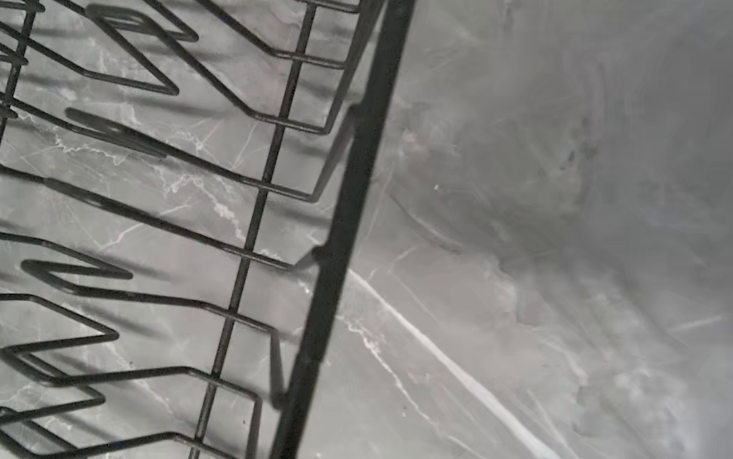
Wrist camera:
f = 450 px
camera-nearest of pixel (191, 146) and pixel (502, 358):
Pixel (502, 358)
viewer distance to pixel (679, 4):
19.5 centimetres
sensor-to-pixel (272, 294) distance:
19.6 centimetres
